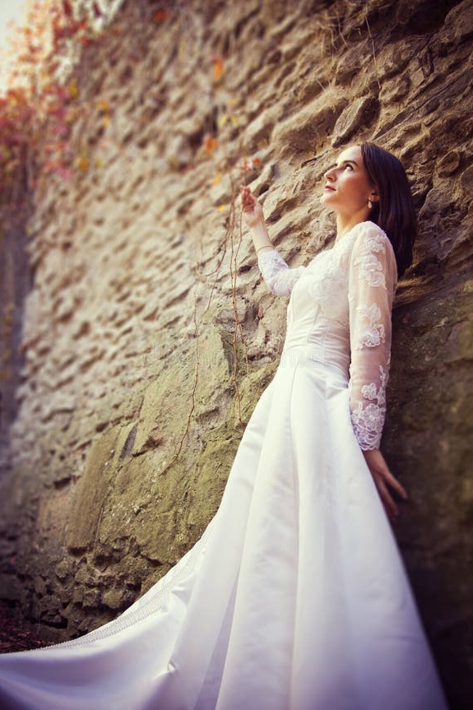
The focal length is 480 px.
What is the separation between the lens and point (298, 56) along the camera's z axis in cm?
286

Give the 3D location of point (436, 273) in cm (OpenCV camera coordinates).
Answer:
(77, -31, 182)

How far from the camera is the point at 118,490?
99.9 inches

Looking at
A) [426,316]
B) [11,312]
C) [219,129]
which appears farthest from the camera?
[11,312]

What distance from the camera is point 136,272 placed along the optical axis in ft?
12.4

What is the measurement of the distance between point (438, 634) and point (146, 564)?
4.29ft

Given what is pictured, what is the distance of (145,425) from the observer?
2595 millimetres

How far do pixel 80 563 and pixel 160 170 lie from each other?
304 centimetres

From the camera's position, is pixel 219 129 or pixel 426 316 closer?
pixel 426 316

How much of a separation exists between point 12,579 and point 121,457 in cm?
151

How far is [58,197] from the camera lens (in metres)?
5.45

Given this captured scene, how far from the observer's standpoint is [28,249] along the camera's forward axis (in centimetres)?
595

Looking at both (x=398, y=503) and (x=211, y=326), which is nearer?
(x=398, y=503)

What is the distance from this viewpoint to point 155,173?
405 centimetres

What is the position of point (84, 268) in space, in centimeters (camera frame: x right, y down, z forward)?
(-151, -86, 470)

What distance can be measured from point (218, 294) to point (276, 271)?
18.7 inches

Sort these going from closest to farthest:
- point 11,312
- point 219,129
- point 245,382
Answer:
point 245,382 → point 219,129 → point 11,312

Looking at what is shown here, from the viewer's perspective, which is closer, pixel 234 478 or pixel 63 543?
pixel 234 478

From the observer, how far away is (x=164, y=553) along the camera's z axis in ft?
6.72

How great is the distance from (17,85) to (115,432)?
5.73 metres

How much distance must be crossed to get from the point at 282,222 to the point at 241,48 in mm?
1853

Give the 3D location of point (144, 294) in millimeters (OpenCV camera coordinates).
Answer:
(-677, -447, 3486)

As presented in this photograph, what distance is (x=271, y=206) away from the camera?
256 centimetres
